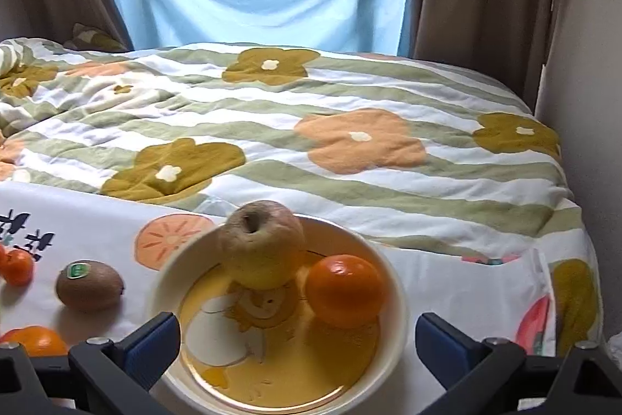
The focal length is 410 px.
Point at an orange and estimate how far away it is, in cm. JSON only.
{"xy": [345, 290], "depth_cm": 29.0}
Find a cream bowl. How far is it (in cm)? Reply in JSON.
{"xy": [392, 323], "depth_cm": 29.7}
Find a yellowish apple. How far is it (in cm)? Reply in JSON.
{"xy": [261, 251], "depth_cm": 30.8}
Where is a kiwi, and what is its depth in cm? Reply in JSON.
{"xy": [89, 286], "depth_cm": 31.8}
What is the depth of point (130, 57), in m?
1.275
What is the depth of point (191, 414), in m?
0.269
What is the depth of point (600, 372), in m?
0.067
